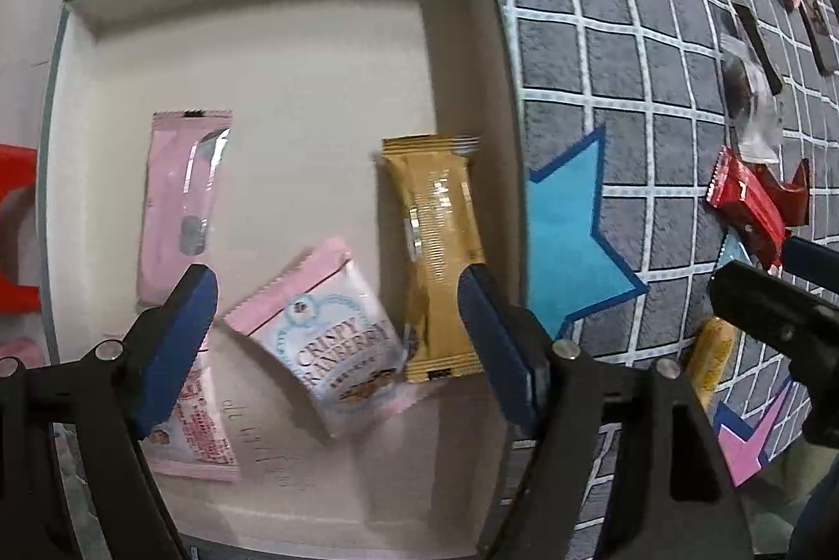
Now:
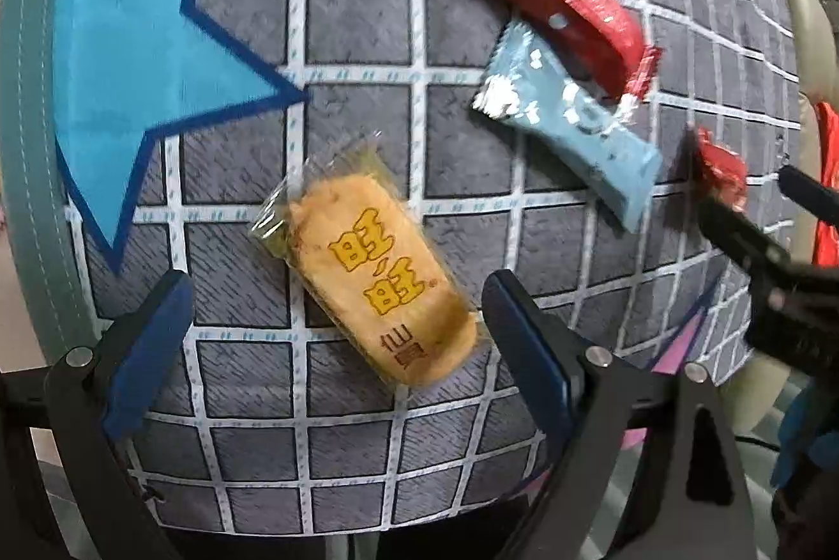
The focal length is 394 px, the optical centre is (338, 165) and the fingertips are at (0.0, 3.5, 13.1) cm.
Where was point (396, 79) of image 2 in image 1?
[683, 275]
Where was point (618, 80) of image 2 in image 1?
[770, 258]
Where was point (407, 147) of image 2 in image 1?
[682, 312]
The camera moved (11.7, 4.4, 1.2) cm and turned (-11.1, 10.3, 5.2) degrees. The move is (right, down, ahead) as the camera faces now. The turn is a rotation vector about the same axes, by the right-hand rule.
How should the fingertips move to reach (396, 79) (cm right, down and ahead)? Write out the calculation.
Same point in image 1: (683, 275)
Lens distortion: too large to triangulate
Depth ≈ 15.7 cm
Right of the camera = (x - centre x) × depth / focal length = (396 - 338) × 15.7 / 394 = 2.3 cm
Down from the camera = (y - centre y) × depth / focal length = (79 - 165) × 15.7 / 394 = -3.4 cm
Offset = (right, down, depth) - fingertips = (2.3, -3.4, 15.7) - (0.0, 3.5, 13.1) = (2.3, -6.9, 2.6) cm
Between the fingers? no
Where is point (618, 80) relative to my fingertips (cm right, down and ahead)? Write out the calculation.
Same point in image 1: (770, 258)
Lens distortion: too large to triangulate
Depth ≈ 15.5 cm
Right of the camera ≈ 13.8 cm
Down from the camera ≈ -4.2 cm
Offset = (right, down, depth) - fingertips = (13.8, -4.2, 15.5) - (0.0, 3.5, 13.1) = (13.8, -7.7, 2.4) cm
Between the fingers? no
